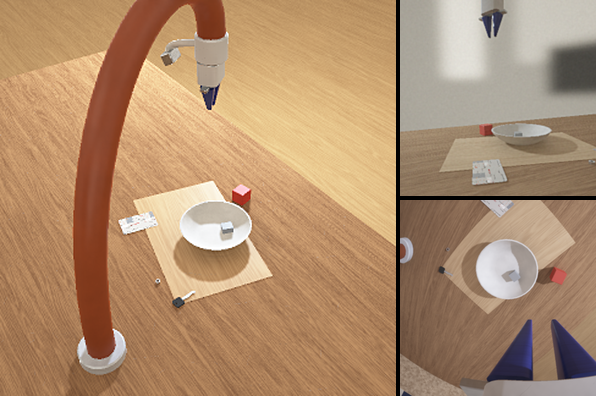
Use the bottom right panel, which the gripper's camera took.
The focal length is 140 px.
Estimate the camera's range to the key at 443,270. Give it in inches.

17.4

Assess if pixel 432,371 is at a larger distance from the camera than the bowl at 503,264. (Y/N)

Y.

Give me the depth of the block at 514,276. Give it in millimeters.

392

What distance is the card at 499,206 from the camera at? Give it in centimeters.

32.8

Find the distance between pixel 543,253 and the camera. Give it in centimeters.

36.5

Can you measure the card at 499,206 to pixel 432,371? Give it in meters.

0.946

